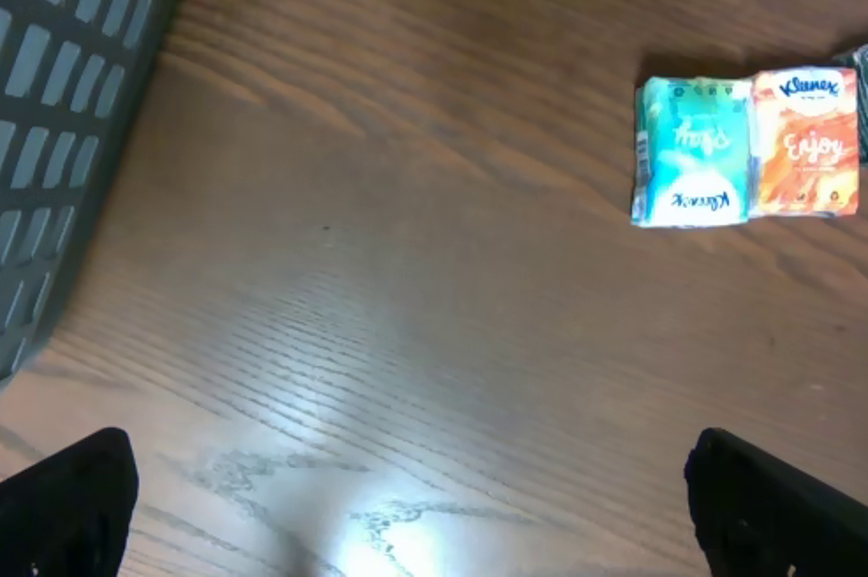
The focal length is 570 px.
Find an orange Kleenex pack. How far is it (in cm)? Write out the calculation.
Pixel: (807, 99)
Edge pixels: (805, 67), (805, 215)
Apparent size = 215 - 67 = 148 px
Actual size ≈ 7.3 cm
Distance = focal length · actual size / apparent size = 570 · 7.3 / 148 = 28.1 cm
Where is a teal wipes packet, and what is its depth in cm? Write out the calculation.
Pixel: (696, 164)
Edge pixels: (693, 80), (693, 226)
Apparent size = 226 - 80 = 146 px
Actual size ≈ 7.3 cm
Distance = focal length · actual size / apparent size = 570 · 7.3 / 146 = 28.5 cm
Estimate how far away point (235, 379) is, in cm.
33.6
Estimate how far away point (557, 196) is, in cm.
31.9
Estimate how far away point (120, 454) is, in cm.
9.2
